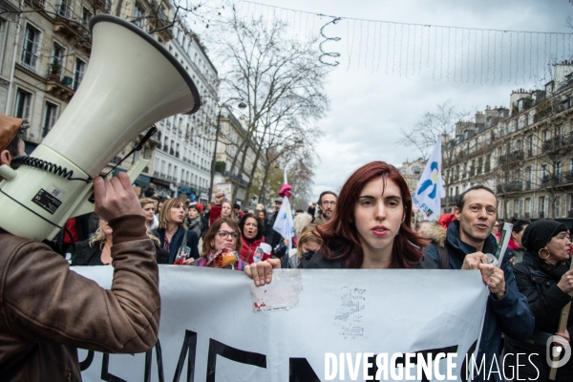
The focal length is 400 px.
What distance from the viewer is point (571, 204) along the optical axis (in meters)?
33.4

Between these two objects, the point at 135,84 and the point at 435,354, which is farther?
the point at 435,354

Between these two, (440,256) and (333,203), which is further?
(333,203)

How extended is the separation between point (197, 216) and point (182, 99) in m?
7.46

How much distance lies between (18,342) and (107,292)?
259mm

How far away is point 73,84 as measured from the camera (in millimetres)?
21875

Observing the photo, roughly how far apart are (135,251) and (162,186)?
4312 centimetres

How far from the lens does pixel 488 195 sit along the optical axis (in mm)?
2646

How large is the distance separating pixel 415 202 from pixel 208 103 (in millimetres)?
23571

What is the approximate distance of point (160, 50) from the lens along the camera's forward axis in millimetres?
1192

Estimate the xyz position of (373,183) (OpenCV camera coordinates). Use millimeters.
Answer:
(431, -35, 1980)

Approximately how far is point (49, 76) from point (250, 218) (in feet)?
61.2

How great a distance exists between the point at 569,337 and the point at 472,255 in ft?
4.28

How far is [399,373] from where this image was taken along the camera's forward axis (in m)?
1.79

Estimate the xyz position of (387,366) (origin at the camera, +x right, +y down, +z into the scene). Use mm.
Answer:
(448, 779, 1784)

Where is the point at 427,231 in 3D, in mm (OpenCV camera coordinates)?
(952, 274, 2713)

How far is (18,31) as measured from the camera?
1527cm

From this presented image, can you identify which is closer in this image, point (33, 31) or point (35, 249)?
point (35, 249)

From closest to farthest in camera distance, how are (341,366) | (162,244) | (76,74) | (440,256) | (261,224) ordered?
(341,366)
(440,256)
(162,244)
(261,224)
(76,74)

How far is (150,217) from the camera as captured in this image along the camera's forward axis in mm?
5090

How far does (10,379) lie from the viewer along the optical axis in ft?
3.61

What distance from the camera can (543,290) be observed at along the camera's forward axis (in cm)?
278

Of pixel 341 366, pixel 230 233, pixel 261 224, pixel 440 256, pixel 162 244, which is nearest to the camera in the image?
pixel 341 366
